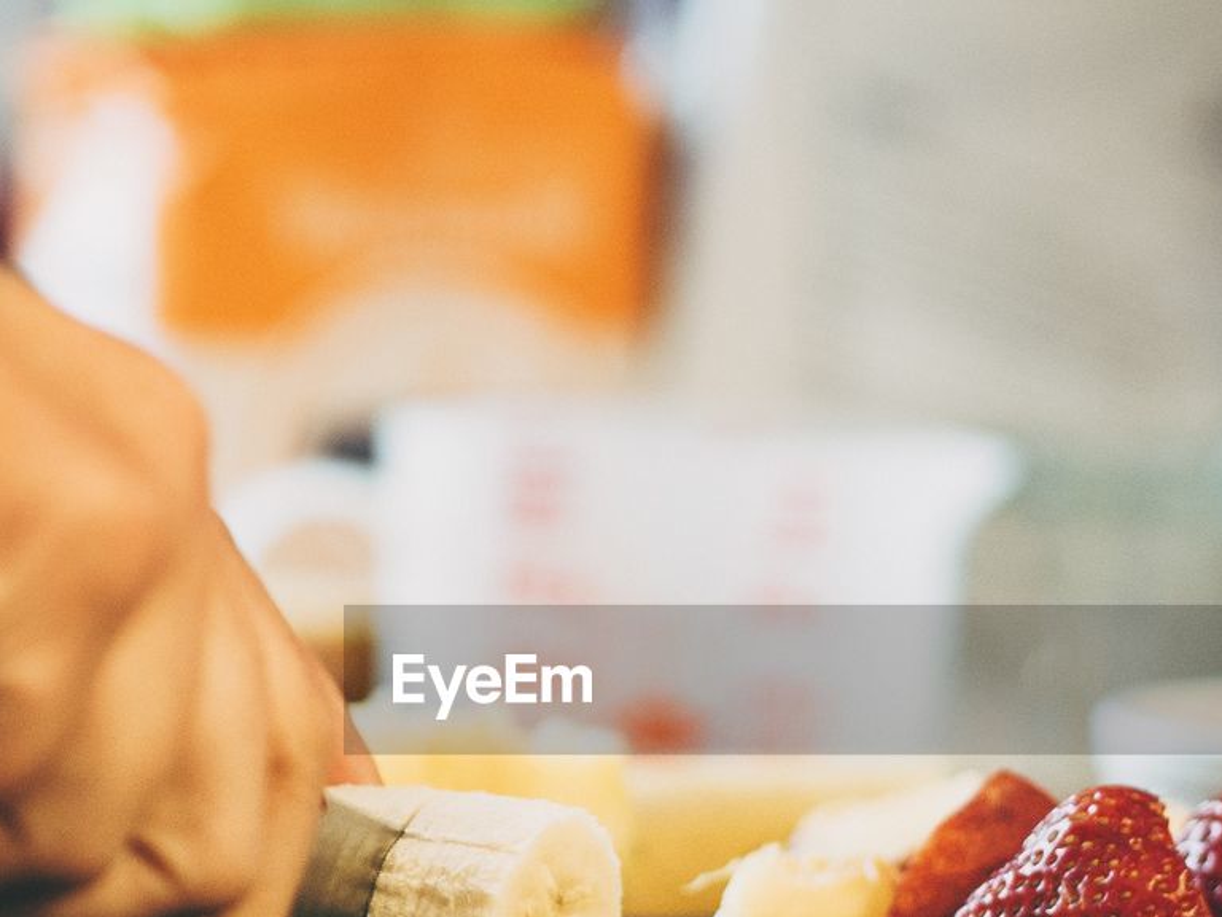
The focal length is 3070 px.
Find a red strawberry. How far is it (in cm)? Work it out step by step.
Location: (1095, 893)
Edges: (976, 890), (1206, 901)
Apparent size = √((1206 - 976)² + (901 - 890)²) = 230 px
True size ≈ 3.0 cm
Distance from the camera = focal length × true size / apparent size = 3070 × 3.0 / 230 = 40.0 cm
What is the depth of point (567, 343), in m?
0.898
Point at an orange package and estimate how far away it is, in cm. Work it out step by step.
Location: (346, 210)
Edges: (23, 198), (651, 223)
Apparent size = √((651 - 23)² + (223 - 198)²) = 628 px
True size ≈ 17.9 cm
Distance from the camera = focal length × true size / apparent size = 3070 × 17.9 / 628 = 87.5 cm
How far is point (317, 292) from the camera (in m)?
0.878
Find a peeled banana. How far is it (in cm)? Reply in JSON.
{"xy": [438, 906], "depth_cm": 40.5}
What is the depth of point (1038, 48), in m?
0.986
